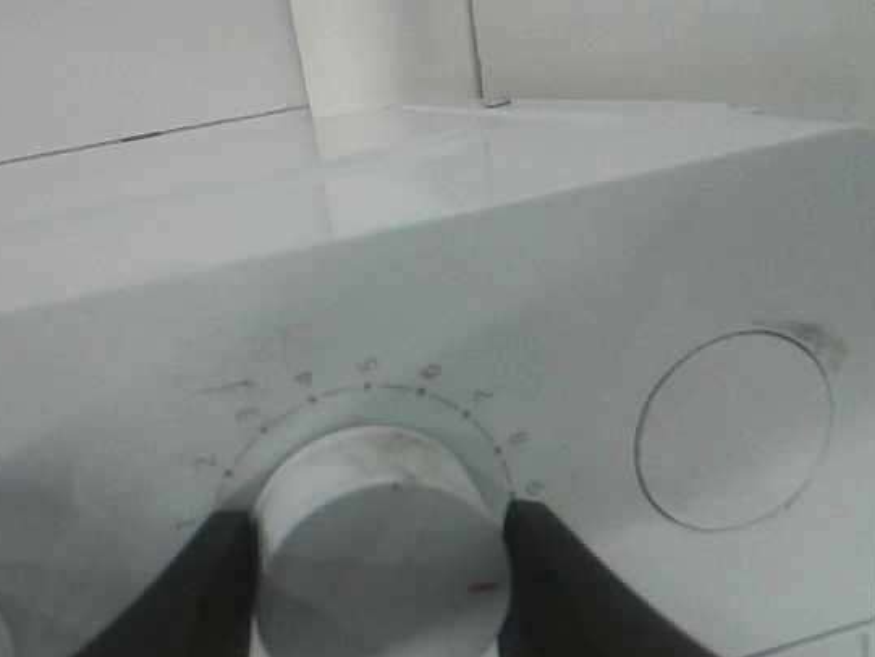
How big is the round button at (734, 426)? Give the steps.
True span ~ 3.4 cm
Edge pixels: (689, 525), (777, 335)
Span in the image = sqrt((777 - 689)**2 + (525 - 335)**2) = 209 px
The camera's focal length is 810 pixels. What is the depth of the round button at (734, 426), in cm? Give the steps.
Depth = focal length * true span / span in the image = 810 * 3.4 / 209 = 13.2 cm
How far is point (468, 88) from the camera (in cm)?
37.0
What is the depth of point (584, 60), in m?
0.254
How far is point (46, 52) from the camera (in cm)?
62.9
